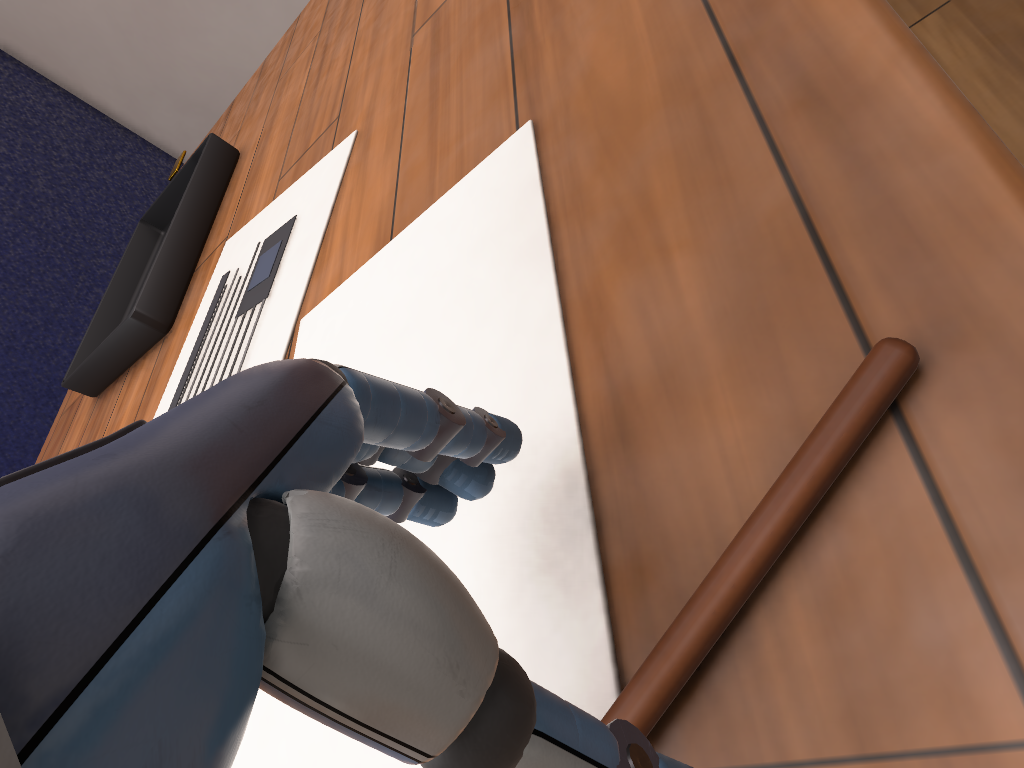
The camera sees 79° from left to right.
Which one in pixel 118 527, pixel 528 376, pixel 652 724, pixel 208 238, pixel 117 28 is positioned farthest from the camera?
pixel 117 28

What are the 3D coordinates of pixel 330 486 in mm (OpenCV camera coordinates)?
(-29, 16, 100)

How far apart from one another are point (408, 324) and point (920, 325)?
23.9cm

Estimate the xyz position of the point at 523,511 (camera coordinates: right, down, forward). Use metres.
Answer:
(0.004, 0.045, 0.221)

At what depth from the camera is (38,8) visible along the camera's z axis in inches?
58.73

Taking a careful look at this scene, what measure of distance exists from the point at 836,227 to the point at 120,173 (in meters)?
1.946

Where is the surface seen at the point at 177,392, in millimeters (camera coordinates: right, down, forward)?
(-312, 8, 584)

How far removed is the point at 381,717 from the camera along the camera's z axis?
7.7 centimetres

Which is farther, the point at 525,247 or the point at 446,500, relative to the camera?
the point at 525,247

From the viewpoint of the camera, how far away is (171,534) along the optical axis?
0.064 meters

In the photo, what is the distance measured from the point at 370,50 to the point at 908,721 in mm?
689

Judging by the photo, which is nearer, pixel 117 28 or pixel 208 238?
pixel 208 238

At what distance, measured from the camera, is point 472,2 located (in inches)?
19.09

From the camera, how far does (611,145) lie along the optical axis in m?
0.280

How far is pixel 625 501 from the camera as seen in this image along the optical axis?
196mm

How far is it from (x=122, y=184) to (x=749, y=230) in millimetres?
1896

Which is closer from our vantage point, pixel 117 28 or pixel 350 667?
pixel 350 667

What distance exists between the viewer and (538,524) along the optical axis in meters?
0.213

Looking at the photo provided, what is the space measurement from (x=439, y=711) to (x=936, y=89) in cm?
21.0

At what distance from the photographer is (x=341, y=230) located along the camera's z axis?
47.5cm

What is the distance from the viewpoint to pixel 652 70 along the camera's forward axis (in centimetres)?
28.2

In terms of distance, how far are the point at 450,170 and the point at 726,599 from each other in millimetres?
311

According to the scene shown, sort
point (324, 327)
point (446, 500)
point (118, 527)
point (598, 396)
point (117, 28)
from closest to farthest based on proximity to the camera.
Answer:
point (118, 527) < point (446, 500) < point (598, 396) < point (324, 327) < point (117, 28)
